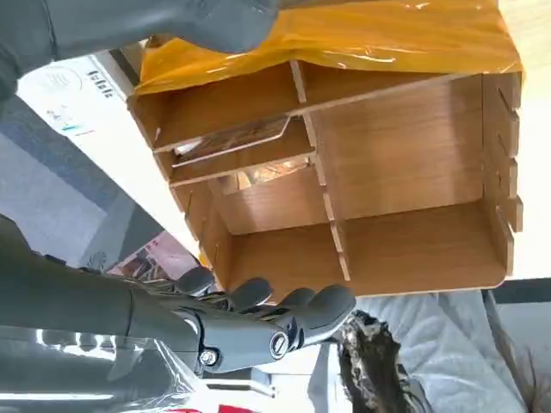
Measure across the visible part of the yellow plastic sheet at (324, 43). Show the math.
Physical size ≈ 20.0 cm
Edge pixels: (143, 54), (508, 32)
Apparent size = √((508 − 143)² + (54 − 32)²) = 366 px
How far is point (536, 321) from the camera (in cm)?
240.5
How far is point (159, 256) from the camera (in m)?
0.940
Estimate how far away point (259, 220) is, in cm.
30.8
